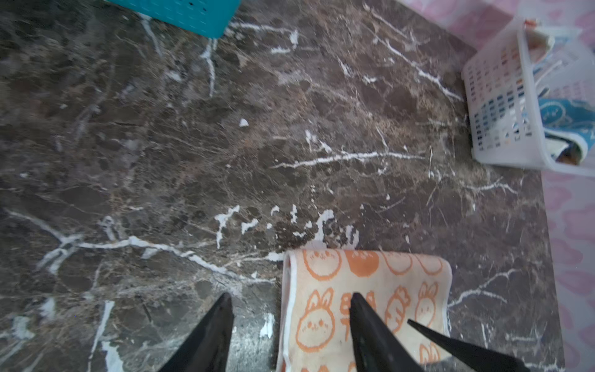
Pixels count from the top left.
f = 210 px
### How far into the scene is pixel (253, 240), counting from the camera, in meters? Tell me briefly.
Along the camera's viewing axis, pixel (253, 240) is 0.232 meters out.

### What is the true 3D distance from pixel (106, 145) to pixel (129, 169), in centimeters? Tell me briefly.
The direct distance between pixel (106, 145) and pixel (129, 169) works out to 2.7 centimeters.

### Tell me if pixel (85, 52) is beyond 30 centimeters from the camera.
no

